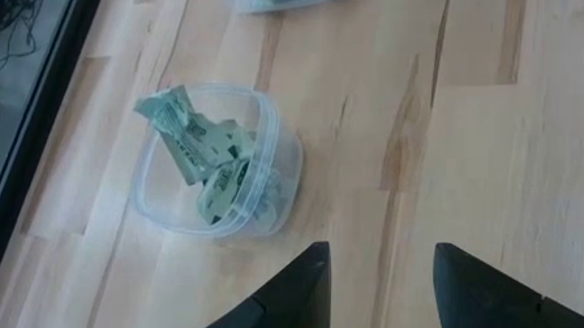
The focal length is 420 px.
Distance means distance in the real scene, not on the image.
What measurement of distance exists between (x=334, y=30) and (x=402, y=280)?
0.564 feet

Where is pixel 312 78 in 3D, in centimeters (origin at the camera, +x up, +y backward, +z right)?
(5.6, -28.4, 1.4)

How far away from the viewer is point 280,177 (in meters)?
0.238

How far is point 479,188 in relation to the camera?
204mm

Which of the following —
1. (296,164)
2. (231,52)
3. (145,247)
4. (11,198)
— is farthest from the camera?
(11,198)

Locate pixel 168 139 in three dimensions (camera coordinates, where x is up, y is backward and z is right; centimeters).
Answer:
(1.3, -25.3, -6.9)

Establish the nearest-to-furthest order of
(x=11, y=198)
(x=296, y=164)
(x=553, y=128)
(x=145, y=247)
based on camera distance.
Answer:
(x=553, y=128), (x=296, y=164), (x=145, y=247), (x=11, y=198)

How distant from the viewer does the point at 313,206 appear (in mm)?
251

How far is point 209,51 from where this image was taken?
1.143ft

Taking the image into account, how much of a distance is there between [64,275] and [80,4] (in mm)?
265

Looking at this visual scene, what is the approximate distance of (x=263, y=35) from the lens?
1.055 feet

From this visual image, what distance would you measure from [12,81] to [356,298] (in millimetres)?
2621

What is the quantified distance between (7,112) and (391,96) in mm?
2501

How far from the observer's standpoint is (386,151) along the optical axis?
23.8cm

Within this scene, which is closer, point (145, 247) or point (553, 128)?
point (553, 128)

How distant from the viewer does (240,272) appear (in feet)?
0.862

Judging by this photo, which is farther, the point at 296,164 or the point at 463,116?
the point at 296,164

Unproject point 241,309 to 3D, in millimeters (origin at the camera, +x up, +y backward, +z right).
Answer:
(-24, -71, -8)

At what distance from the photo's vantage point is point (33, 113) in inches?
16.29

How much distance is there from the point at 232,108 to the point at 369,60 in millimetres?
105

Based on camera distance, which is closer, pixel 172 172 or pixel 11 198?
pixel 172 172

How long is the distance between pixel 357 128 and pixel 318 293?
7.16 inches

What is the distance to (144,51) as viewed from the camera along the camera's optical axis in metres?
0.392
